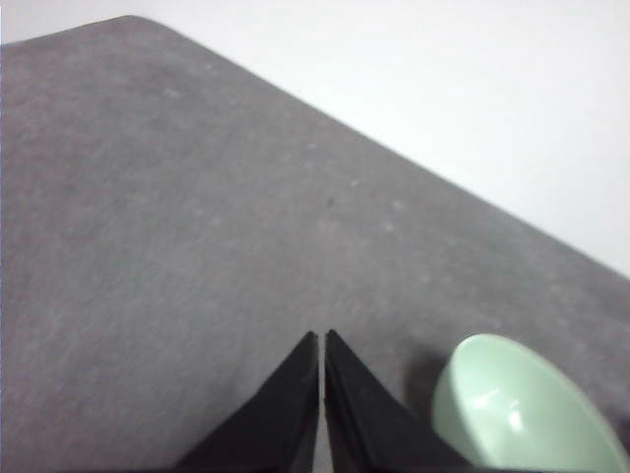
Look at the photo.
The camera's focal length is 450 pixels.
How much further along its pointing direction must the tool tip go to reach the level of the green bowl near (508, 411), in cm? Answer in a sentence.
The along-axis distance from the fingertips to the green bowl near (508, 411) works out to 16.1 cm.
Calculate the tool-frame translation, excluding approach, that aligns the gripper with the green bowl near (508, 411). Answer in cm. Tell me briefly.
It's 13.6 cm to the right and 16.6 cm down.
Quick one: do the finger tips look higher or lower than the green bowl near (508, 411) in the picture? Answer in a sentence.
The finger tips are higher in the picture.
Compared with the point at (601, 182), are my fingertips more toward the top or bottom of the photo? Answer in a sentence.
The fingertips are nearer the bottom of the photo than the point at (601, 182).
